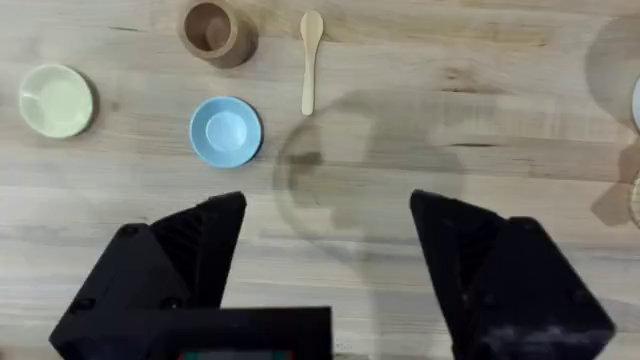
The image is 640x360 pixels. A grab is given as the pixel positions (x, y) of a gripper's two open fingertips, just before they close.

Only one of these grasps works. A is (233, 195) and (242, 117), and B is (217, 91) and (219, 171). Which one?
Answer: B

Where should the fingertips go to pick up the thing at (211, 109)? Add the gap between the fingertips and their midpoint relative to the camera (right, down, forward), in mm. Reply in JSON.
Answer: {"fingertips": [[224, 91], [231, 171]], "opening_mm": 90, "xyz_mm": [-108, -48, 409]}

